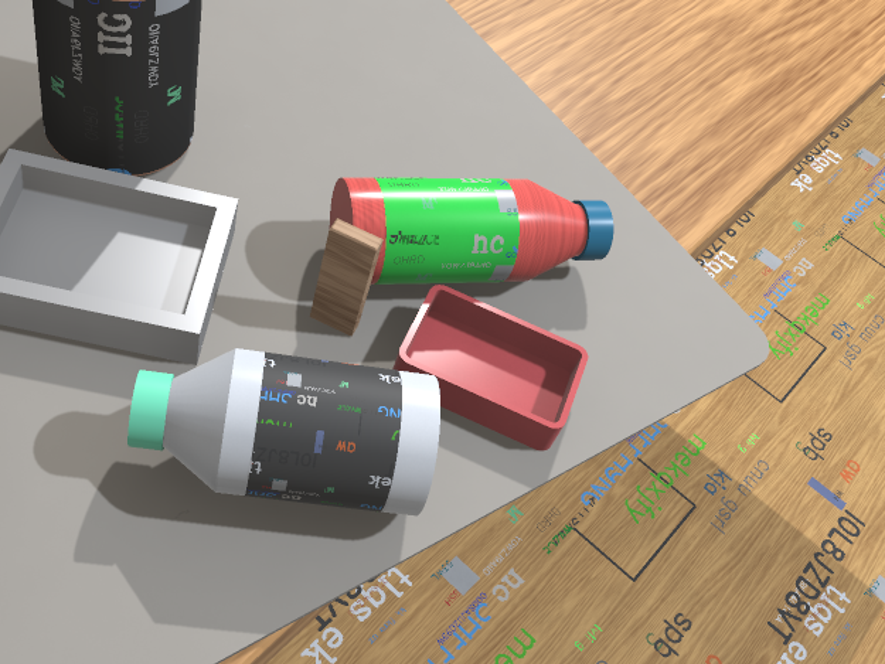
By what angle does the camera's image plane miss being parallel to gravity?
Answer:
50 degrees.
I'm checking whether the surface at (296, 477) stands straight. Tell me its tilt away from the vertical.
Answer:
18 degrees.
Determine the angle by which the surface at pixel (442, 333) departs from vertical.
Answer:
90 degrees.
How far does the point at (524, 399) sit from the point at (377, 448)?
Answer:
4.4 in.
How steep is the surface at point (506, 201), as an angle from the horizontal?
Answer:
9 degrees.
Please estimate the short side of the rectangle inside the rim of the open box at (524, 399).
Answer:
1.8 in.
